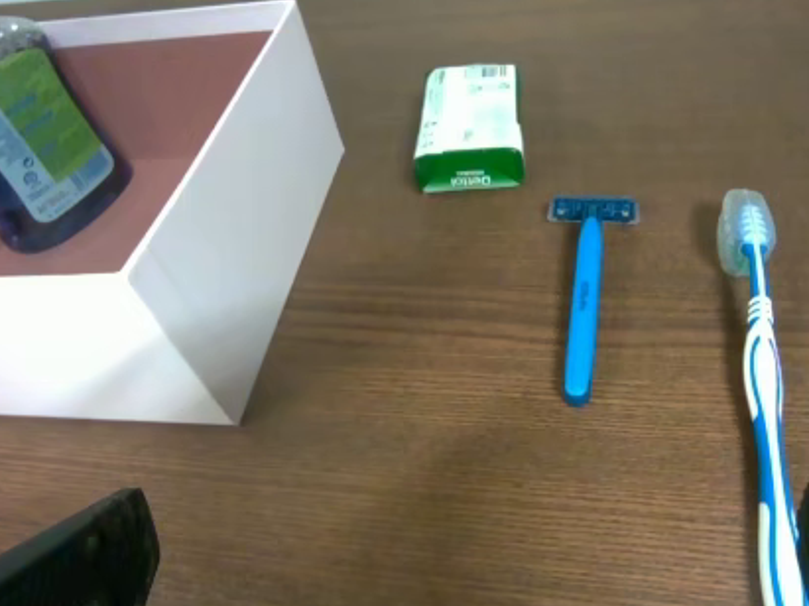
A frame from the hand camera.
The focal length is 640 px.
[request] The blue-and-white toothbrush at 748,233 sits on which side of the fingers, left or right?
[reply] Right
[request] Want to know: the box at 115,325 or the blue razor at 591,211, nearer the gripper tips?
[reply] The box
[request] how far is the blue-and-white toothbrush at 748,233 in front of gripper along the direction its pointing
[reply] Approximately 184 millimeters
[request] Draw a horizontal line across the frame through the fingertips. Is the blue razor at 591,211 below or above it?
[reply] Above
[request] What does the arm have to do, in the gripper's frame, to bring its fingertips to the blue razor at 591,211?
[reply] Right 62 millimeters; down 23 millimeters; forward 227 millimeters
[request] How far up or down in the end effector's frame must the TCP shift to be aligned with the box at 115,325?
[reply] Down 28 millimeters
